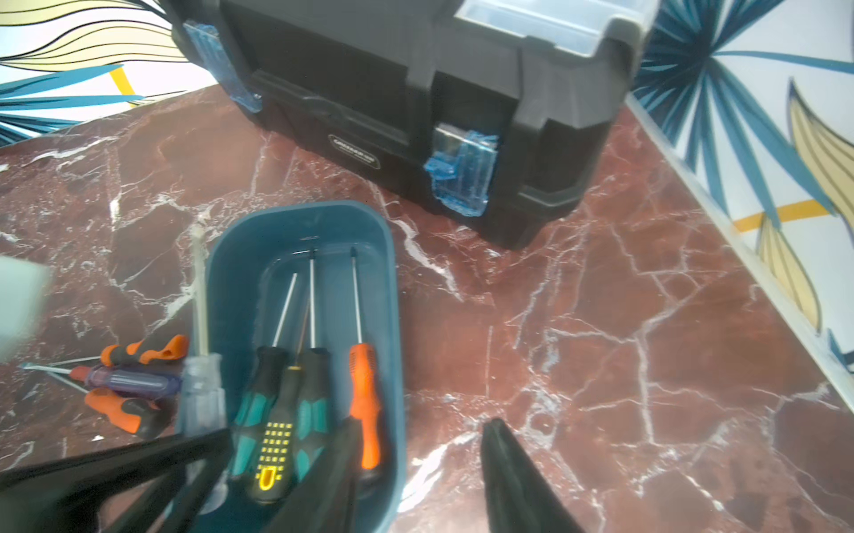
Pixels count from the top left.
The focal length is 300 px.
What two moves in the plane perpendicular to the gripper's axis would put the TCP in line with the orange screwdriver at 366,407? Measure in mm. You'd move 46 mm to the left and 123 mm down.
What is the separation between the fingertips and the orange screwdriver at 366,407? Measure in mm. Looks like 170 mm.
